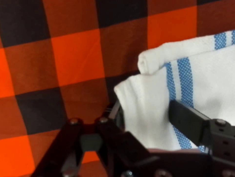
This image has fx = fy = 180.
Q1. Let me know the depth of the towel @ (x=230, y=81).
[A] 9.1 cm [B] 15.0 cm [C] 24.9 cm [D] 5.5 cm
A1. [B] 15.0 cm

Q2. Let me know the depth of the spot at (x=104, y=68).
[A] 15.4 cm [B] 30.0 cm
A2. [A] 15.4 cm

Q3. Let me know the depth of the spot at (x=157, y=98).
[A] 14.7 cm [B] 7.0 cm [C] 3.4 cm [D] 1.6 cm
A3. [A] 14.7 cm

Q4. Let me know the depth of the spot at (x=15, y=63).
[A] 21.7 cm [B] 15.0 cm
A4. [B] 15.0 cm

Q5. Let me know the depth of the spot at (x=47, y=159).
[A] 2.9 cm [B] 8.6 cm [C] 5.0 cm
A5. [B] 8.6 cm

Q6. Let me know the depth of the spot at (x=57, y=46).
[A] 8.6 cm [B] 5.0 cm [C] 14.7 cm [D] 2.9 cm
A6. [C] 14.7 cm

Q7. farther from camera: the spot at (x=31, y=146) than the spot at (x=22, y=42)?
[A] Yes [B] No
A7. [A] Yes

